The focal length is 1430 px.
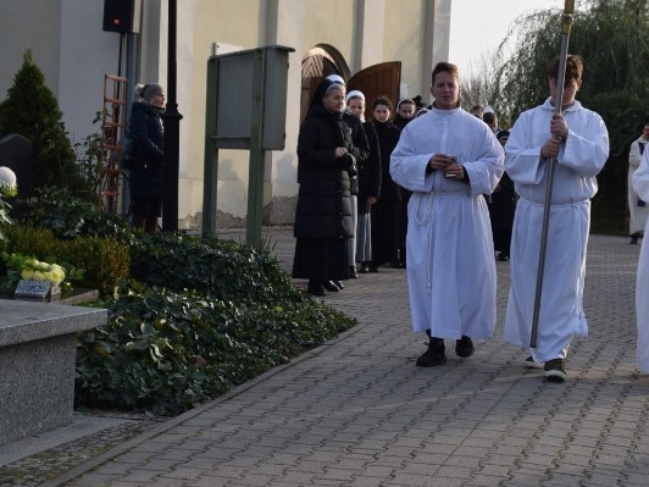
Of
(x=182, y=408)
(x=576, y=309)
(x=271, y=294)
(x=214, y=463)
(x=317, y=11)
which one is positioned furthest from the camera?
(x=317, y=11)

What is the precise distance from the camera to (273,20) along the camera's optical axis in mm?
23347

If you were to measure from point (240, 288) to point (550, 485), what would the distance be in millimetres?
5794

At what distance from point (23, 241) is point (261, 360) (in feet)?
8.34

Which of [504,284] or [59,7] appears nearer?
[504,284]

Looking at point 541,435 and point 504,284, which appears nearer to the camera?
point 541,435

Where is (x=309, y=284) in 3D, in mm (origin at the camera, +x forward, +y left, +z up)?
(14002, 148, -404)

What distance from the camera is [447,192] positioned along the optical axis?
9938 millimetres

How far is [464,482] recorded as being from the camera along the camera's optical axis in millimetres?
6326

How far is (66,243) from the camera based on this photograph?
11034 mm

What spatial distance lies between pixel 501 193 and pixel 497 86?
16.2m

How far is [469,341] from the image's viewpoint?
10.0 metres

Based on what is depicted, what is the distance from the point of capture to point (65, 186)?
13.3 meters

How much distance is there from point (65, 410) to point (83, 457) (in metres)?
0.77

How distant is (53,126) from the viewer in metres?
13.6

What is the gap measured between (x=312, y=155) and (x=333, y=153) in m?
0.21

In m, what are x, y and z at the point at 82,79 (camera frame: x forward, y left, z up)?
(19.72, 3.29, 2.23)

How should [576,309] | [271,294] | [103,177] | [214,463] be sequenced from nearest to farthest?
1. [214,463]
2. [576,309]
3. [271,294]
4. [103,177]

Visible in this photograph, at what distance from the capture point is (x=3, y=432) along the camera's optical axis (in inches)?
267

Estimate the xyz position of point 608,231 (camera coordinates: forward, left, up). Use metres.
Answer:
(31.04, -6.18, 0.27)

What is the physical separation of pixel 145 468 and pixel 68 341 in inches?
44.6

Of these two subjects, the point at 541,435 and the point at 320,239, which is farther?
the point at 320,239

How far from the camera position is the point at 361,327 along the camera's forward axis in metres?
11.6
